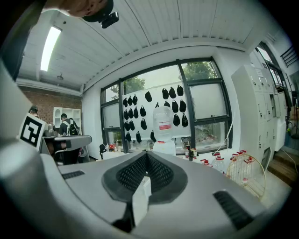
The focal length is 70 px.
The dispenser at 164,146 and the surface at 98,101: which one is nearer to the camera? Answer in JSON.
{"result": "dispenser at 164,146"}
Seen from the camera, which is farther off, the surface at 91,101 or the surface at 148,147? Answer in JSON.
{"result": "surface at 91,101"}
What's the range from the camera to the surface at 195,139 in metres? Answer in JSON.
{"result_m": 1.32}
what depth is the surface at 90,71 at
Measure in metres. Answer in JSON.
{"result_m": 1.57}
